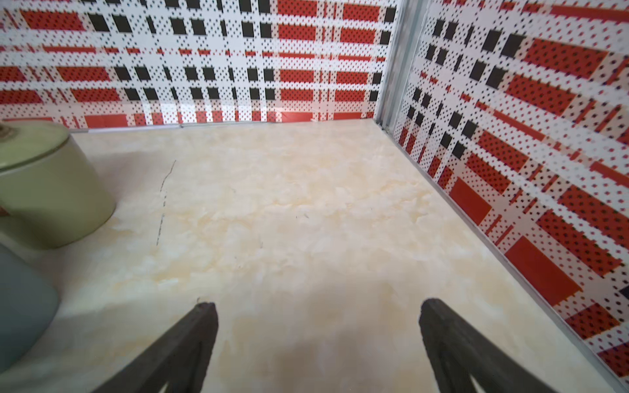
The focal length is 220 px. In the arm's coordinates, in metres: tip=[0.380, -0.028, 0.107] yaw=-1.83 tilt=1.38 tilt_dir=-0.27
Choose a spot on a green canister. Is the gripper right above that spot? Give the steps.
Green canister: pixel (57, 202)
Going straight down, the gripper lands at: (310, 388)
Offset right in the picture ≈ -0.229 m
Offset up in the picture ≈ 0.103 m
Picture right, in the arm's axes = (cos(yaw), sin(yaw)) = (cos(-1.83), sin(-1.83)) = (-0.256, -0.967)
Picture up, in the arm's axes = (-sin(yaw), cos(yaw)) = (0.967, -0.256)
Move = offset right * picture right + offset up * picture up = -0.229 * (-0.256, -0.967) + 0.103 * (0.967, -0.256) = (0.158, 0.195) m
New position = tip + move = (0.380, -0.028) + (0.158, 0.195) = (0.538, 0.167) m
Length of the move = sqrt(0.158^2 + 0.195^2) = 0.251 m
Lined up (within 0.02 m)? 0.251 >= 0.02, so no
